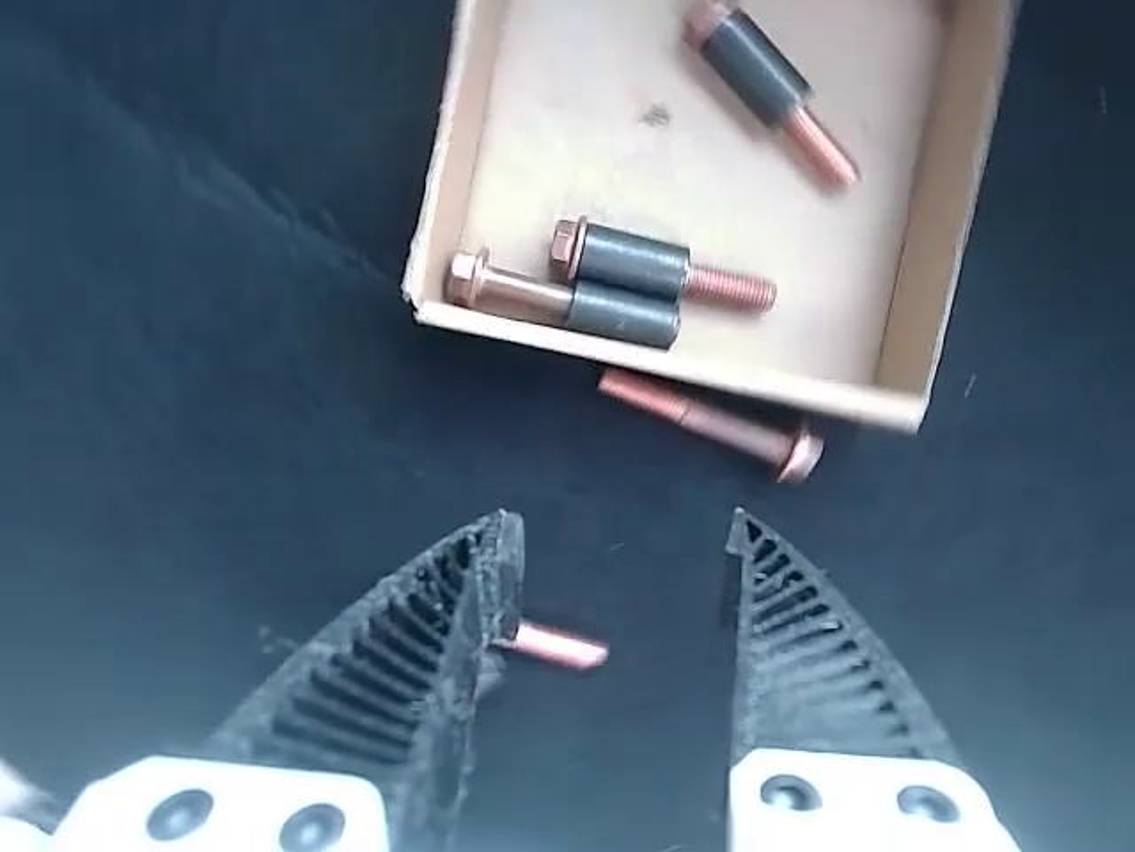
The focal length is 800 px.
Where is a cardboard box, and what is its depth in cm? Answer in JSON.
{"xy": [568, 125], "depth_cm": 26.5}
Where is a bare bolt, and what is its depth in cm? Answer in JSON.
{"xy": [710, 425], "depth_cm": 26.9}
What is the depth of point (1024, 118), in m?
0.275
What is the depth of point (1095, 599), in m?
0.281
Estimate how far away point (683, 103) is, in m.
0.266
